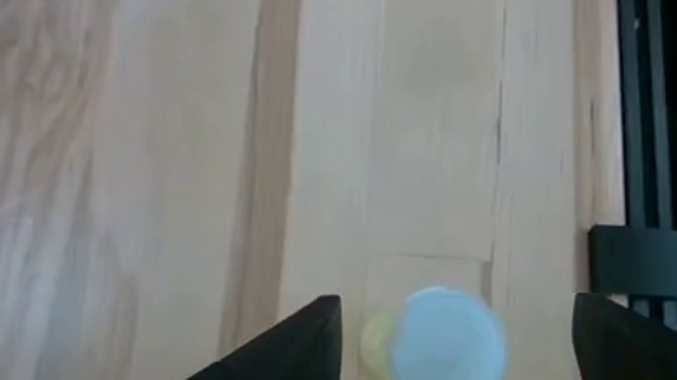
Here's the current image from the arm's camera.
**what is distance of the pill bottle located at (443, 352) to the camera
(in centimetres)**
11.6 cm

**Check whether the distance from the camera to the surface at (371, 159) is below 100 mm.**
no

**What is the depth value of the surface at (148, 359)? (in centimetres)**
17.0 cm

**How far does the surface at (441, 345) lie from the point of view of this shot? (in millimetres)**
116 mm

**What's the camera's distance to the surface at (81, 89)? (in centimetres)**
19.0 cm

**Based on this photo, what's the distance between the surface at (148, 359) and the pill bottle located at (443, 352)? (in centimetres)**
9.8 cm

